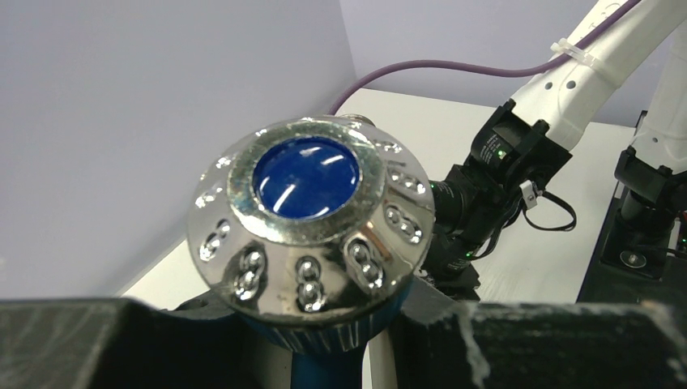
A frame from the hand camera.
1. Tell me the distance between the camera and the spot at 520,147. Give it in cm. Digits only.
32.1
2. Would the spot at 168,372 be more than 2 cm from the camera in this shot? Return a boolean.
true
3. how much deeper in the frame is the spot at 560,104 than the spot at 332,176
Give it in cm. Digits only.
23.6
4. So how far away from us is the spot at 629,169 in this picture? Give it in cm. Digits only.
46.5
